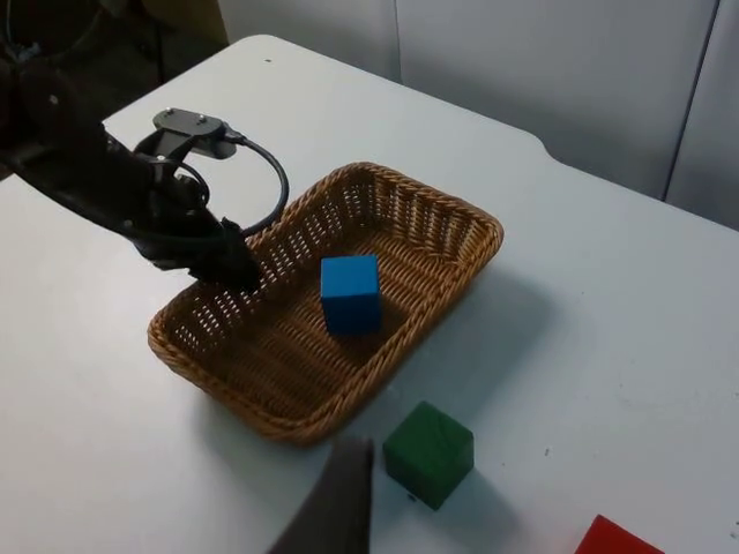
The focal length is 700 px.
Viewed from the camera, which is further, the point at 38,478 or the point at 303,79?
the point at 303,79

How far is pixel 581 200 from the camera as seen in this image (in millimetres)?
754

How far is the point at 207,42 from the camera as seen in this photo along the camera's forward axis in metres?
2.525

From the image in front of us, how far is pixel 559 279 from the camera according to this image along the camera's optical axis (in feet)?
2.235

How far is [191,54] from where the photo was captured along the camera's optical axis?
2.537 m

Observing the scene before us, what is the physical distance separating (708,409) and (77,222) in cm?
66.5

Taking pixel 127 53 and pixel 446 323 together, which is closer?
pixel 446 323

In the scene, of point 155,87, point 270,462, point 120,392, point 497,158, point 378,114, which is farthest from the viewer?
point 155,87

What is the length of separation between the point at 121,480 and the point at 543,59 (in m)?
0.636

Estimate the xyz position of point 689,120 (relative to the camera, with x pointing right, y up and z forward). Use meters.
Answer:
(0.335, 0.184, 0.740)

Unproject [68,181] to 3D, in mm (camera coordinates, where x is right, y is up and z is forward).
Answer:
(-201, 78, 477)

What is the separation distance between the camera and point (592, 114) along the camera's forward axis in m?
0.818

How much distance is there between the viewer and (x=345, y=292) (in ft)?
1.988

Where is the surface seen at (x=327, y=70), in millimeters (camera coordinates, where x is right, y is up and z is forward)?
(-56, 311, 970)

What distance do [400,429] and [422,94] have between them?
533mm

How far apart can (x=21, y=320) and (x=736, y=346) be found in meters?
0.667

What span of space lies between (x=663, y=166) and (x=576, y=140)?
0.356 ft

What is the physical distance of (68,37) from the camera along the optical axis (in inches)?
105.16

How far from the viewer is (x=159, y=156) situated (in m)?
0.546

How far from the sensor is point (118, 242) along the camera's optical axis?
76.8cm

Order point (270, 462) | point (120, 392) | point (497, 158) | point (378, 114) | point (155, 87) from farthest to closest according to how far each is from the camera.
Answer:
point (155, 87) > point (378, 114) > point (497, 158) > point (120, 392) > point (270, 462)

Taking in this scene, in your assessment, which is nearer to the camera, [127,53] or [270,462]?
[270,462]

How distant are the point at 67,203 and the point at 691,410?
1.646 feet
